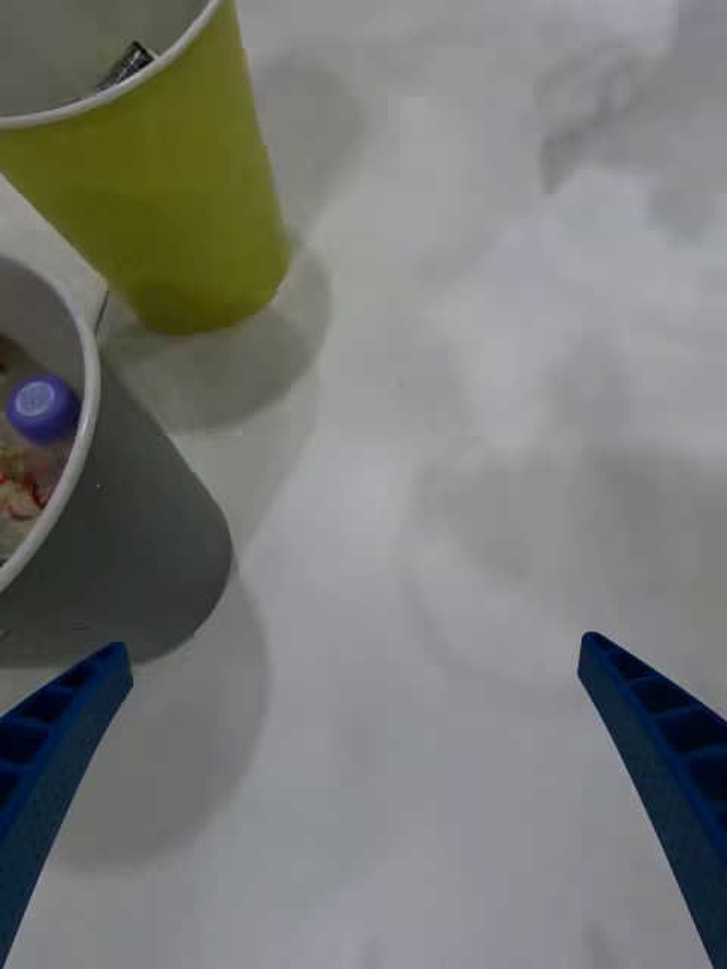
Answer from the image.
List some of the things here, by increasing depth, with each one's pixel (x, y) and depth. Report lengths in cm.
- plastic bottle: [41, 411], 26.8 cm
- gray trash bin: [129, 545], 29.4 cm
- yellow-green trash bin: [131, 126], 33.1 cm

